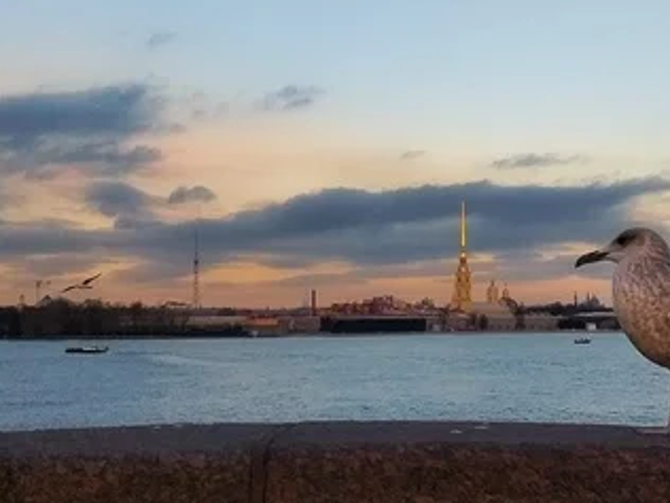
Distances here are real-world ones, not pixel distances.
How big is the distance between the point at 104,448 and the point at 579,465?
111 centimetres

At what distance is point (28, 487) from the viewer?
10.7ft

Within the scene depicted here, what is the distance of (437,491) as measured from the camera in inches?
127

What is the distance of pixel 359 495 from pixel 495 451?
325 millimetres

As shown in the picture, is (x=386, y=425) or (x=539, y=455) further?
(x=386, y=425)

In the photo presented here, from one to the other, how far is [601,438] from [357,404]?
171 feet

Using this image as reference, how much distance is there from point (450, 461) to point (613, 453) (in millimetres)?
373

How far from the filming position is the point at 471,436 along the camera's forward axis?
3484mm

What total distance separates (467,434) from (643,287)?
0.72 metres

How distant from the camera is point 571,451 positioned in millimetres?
3222

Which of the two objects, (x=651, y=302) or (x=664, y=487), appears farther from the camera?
(x=651, y=302)

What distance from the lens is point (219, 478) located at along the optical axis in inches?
129

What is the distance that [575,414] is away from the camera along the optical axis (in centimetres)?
4498

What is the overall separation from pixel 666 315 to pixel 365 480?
1.09 metres

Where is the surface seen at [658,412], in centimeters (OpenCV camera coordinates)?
(1016, 510, 4387)

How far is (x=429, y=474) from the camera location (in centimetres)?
323

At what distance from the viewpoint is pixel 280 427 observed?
3.75m

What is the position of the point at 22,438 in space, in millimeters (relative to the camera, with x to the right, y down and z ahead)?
(-767, 460, 3608)

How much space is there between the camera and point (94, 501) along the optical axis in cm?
325

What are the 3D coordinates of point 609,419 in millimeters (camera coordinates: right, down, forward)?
(7992, 4901, 40764)
